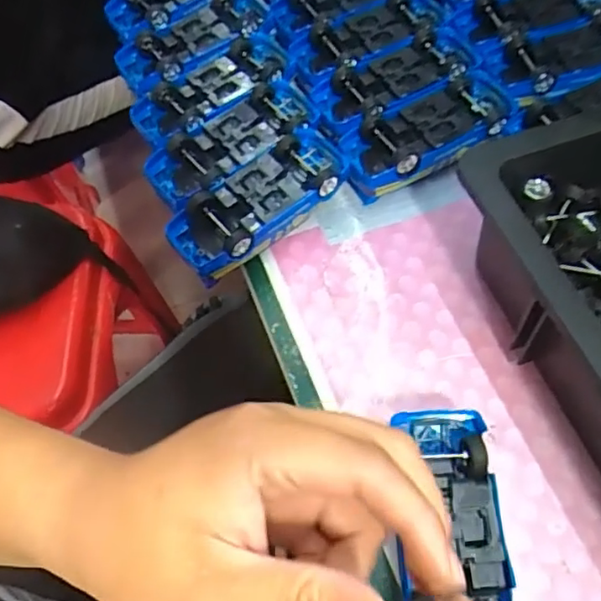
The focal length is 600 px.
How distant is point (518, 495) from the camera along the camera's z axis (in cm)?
34.7

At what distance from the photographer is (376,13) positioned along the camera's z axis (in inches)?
20.71

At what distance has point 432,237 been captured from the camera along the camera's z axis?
0.445 metres

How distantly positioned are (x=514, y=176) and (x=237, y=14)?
12.03 inches

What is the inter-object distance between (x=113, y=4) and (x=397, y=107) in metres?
0.288

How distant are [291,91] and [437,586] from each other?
1.288 feet

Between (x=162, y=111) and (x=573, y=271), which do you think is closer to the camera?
(x=573, y=271)

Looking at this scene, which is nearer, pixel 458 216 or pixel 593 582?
pixel 593 582

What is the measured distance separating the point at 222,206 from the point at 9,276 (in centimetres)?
33.9

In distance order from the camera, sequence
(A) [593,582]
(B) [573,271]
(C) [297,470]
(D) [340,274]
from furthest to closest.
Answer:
1. (D) [340,274]
2. (B) [573,271]
3. (A) [593,582]
4. (C) [297,470]

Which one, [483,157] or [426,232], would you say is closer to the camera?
[483,157]

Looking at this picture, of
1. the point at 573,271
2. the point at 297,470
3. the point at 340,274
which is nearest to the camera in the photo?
the point at 297,470

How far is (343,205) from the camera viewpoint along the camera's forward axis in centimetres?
45.9

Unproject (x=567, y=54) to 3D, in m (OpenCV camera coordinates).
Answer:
(0.219, -0.201, 0.494)

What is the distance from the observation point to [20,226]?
0.635 metres

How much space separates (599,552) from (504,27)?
40.9 cm

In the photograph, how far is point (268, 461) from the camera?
0.636 feet

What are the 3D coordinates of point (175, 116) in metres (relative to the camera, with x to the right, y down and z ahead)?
(-0.099, -0.146, 0.479)

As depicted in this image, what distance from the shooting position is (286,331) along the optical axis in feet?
1.329

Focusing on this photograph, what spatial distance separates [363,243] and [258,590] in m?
0.294

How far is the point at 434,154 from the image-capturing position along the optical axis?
44.0cm

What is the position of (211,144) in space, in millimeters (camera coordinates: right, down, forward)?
(-66, -117, 452)

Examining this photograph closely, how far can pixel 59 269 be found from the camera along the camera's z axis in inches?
26.07
